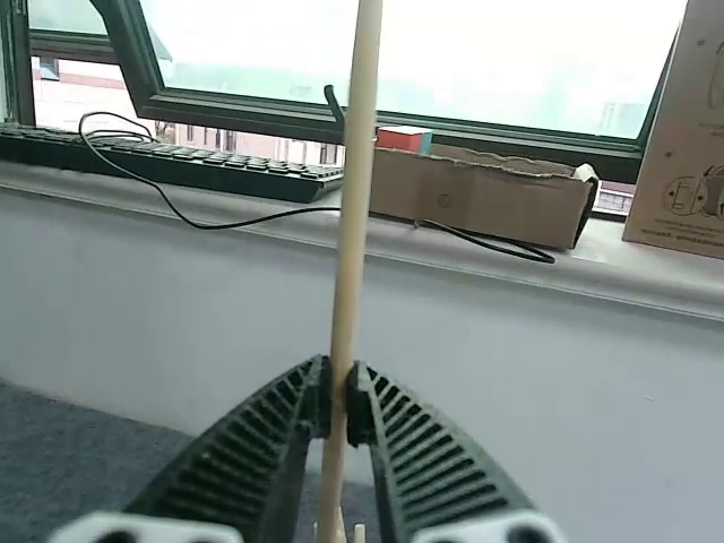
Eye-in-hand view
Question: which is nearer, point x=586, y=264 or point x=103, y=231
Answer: Looks like point x=586, y=264.

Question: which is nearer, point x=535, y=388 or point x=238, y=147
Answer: Looks like point x=535, y=388.

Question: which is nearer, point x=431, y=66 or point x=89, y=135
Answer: Looks like point x=89, y=135.

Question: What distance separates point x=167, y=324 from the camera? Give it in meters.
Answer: I'd estimate 0.536 m.

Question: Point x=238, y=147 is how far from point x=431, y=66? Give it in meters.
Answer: Looks like 0.357 m.

